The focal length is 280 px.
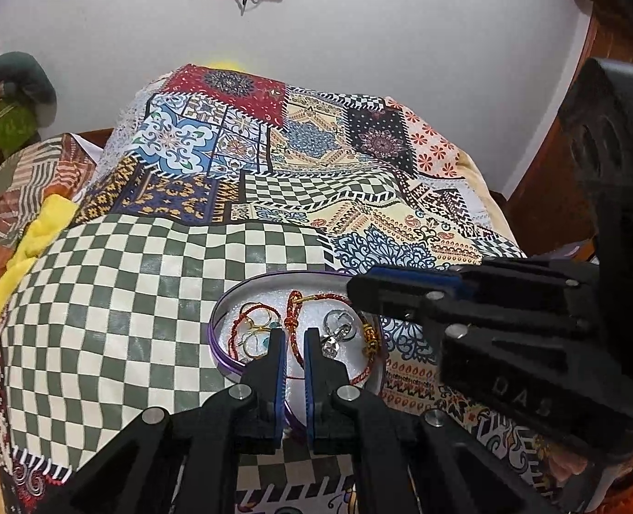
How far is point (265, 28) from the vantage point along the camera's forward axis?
89.9cm

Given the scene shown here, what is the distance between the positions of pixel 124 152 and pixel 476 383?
373mm

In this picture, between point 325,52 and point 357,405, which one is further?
point 325,52

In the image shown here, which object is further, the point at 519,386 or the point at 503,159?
the point at 503,159

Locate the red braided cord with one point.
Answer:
(293,333)

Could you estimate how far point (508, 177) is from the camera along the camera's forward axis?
1.801 meters

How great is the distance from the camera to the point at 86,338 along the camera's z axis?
0.118 m

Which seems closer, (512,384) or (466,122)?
(512,384)

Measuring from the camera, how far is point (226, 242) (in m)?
0.199

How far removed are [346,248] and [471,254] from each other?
0.127 meters

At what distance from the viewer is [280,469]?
0.122 metres

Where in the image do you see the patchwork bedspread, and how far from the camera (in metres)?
(150, 292), 0.156 metres

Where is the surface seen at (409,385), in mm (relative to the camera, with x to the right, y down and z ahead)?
(61, 81, 161)

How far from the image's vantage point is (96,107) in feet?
3.000

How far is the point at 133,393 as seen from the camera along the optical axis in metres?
0.116

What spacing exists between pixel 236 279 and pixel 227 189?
153 millimetres

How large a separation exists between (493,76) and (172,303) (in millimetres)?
1859

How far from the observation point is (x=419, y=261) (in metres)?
0.250

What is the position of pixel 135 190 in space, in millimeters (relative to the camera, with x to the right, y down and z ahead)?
(-187, -71, 245)
